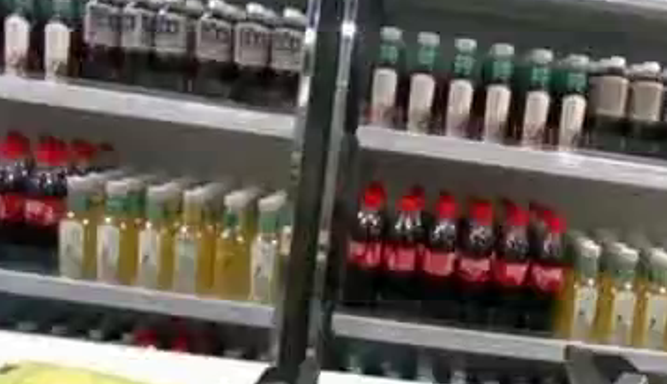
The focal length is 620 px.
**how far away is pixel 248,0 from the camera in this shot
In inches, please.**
58.7 inches

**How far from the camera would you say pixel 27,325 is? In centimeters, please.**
142.1 centimeters

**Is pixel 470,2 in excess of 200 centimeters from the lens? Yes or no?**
no

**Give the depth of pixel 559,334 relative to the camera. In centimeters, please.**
115.3 centimeters

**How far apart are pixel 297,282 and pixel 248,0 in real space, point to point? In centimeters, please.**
71.7 centimeters

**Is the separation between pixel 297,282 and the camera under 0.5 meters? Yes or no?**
no

